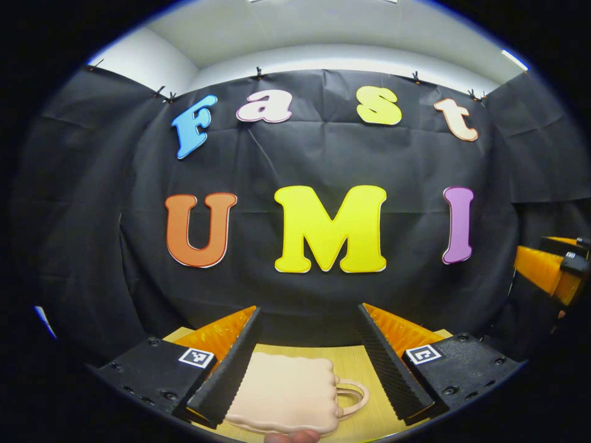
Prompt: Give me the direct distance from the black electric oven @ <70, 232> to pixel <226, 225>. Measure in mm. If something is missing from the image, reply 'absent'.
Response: absent

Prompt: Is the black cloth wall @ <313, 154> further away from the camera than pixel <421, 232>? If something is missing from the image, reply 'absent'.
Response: yes

